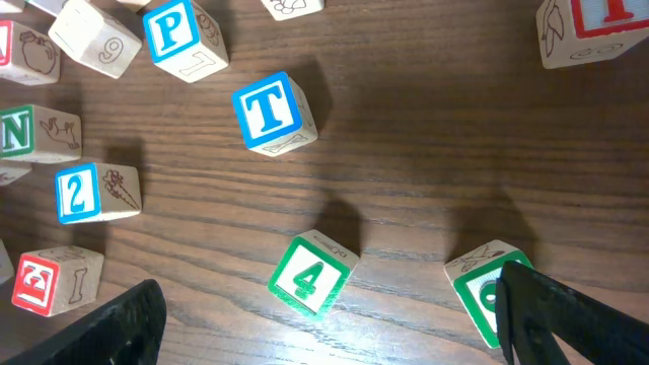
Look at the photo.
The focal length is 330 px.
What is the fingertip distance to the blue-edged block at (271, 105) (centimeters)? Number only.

9.6

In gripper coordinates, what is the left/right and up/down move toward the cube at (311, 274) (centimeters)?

left: 0.4; down: 2.8

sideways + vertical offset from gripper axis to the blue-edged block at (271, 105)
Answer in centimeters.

left: 2.4; up: 3.9

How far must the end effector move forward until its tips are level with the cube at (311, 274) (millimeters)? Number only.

45

